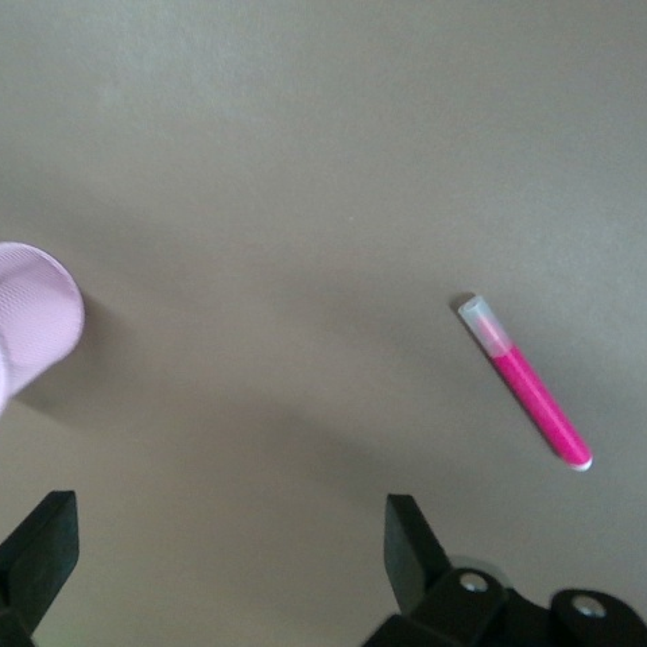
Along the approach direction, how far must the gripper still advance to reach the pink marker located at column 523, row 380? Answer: 15.3 centimeters
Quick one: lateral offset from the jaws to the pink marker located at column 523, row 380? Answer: 16.7 centimeters right
